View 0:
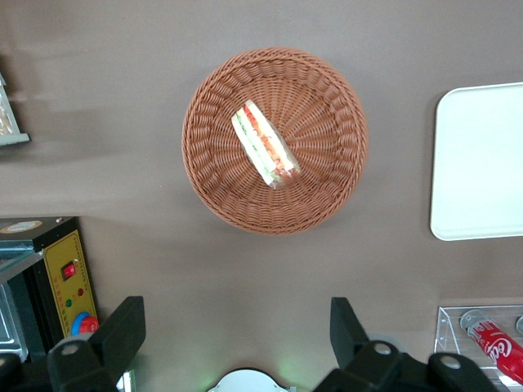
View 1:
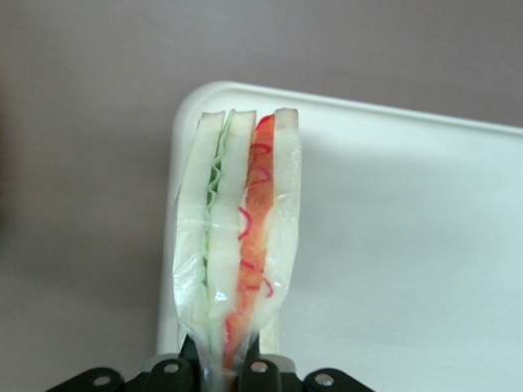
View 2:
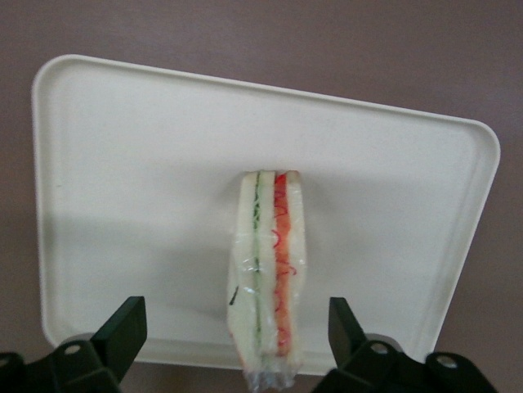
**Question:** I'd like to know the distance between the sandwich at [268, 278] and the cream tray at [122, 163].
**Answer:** The distance separating the sandwich at [268, 278] and the cream tray at [122, 163] is roughly 0.155 metres.

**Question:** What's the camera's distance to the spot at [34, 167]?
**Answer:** The spot at [34, 167] has a depth from the camera of 0.261 metres.

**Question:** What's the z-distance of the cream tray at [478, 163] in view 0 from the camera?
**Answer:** The distance between the lens and the cream tray at [478, 163] in view 0 is 0.547 metres.

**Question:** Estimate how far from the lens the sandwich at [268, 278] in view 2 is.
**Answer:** Along the camera's viewing axis, the sandwich at [268, 278] in view 2 is 0.207 metres out.

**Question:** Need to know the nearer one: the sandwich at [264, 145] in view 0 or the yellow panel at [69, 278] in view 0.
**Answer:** Between the sandwich at [264, 145] in view 0 and the yellow panel at [69, 278] in view 0, the one that comes first in depth is the sandwich.

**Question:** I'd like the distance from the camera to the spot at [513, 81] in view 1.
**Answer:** The spot at [513, 81] in view 1 is at a depth of 0.257 metres.

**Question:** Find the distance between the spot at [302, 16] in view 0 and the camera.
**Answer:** The spot at [302, 16] in view 0 has a depth from the camera of 0.499 metres.

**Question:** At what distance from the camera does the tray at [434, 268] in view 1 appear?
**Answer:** The camera is separated from the tray at [434, 268] in view 1 by 0.293 metres.

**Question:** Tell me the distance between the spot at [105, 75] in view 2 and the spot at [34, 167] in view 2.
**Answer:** The distance from the spot at [105, 75] in view 2 to the spot at [34, 167] in view 2 is 0.098 metres.

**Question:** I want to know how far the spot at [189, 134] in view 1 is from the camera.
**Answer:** The spot at [189, 134] in view 1 appears at a camera distance of 0.261 metres.

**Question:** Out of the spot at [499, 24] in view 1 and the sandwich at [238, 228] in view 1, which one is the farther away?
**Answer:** Between the spot at [499, 24] in view 1 and the sandwich at [238, 228] in view 1, the object deeper in the scene is the spot at [499, 24] in view 1.

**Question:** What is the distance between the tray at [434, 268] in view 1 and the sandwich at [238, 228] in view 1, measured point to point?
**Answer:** From the tray at [434, 268] in view 1 to the sandwich at [238, 228] in view 1 it is 0.218 metres.

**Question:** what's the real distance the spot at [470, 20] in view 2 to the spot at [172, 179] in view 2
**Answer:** As the crow flies, the spot at [470, 20] in view 2 to the spot at [172, 179] in view 2 is 0.270 metres.

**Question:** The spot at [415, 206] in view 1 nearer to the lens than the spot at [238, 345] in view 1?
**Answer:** no

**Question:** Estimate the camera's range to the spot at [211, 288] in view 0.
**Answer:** The spot at [211, 288] in view 0 has a depth from the camera of 0.639 metres.

